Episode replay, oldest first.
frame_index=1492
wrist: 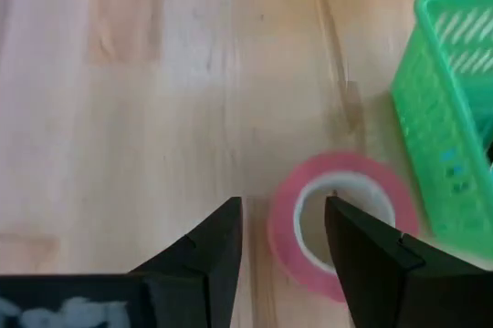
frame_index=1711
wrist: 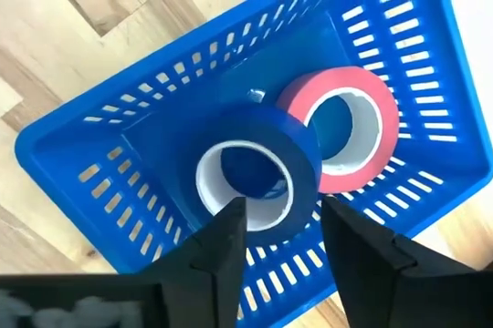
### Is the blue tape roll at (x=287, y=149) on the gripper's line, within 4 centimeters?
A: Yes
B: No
A

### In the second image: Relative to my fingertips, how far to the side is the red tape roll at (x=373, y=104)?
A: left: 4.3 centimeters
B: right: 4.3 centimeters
B

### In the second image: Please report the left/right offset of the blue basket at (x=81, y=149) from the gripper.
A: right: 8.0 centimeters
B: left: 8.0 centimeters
B

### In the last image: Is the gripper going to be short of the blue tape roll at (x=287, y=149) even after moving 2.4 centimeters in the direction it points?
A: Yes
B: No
B

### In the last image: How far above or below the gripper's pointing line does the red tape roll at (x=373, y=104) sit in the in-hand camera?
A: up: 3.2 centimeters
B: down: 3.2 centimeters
A

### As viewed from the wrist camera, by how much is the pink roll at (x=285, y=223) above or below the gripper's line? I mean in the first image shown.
Down: 1.0 centimeters.

